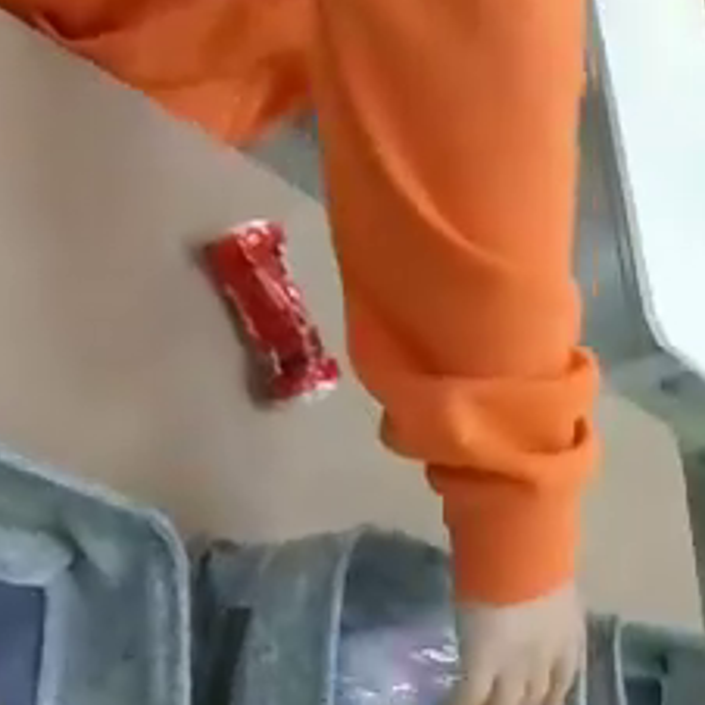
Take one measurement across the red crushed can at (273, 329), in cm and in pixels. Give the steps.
True size ≈ 11.9 cm
Endpoints: (233, 230), (301, 397)
Size in the image = √((301 − 233)² + (397 − 230)²) = 180 px
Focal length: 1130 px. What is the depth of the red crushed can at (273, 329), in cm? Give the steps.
Distance = focal length × true size ÷ size in the image = 1130 × 11.9 ÷ 180 = 74.7 cm
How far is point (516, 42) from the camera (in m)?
0.470
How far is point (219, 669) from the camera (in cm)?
61.2
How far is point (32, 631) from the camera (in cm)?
55.1
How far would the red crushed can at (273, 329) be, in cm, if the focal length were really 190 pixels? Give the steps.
Distance = focal length × true size ÷ size in the image = 190 × 11.9 ÷ 180 = 12.6 cm
